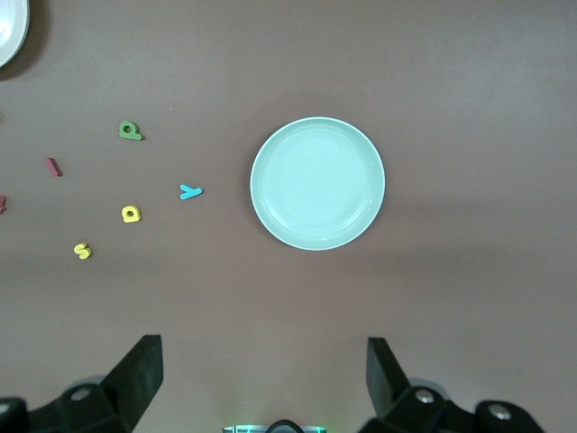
point-to-point distance the surface at 499,364–the empty green plate @ 316,183 = 46.7 centimeters.
the surface at 68,313 distance from lens = 59.2 centimeters.
camera distance difference the surface at 499,364 vs the green rounded letter @ 131,131 = 10.3 centimeters.
Distance (the green rounded letter @ 131,131, the yellow rounded letter @ 131,214) = 12.8 centimeters.
more remote of the empty green plate @ 316,183 and the surface at 360,377 = The surface at 360,377.
the yellow rounded letter @ 131,214 observed depth = 54.9 centimeters.
point-to-point distance the surface at 360,377–the surface at 310,319 = 14.8 centimeters.
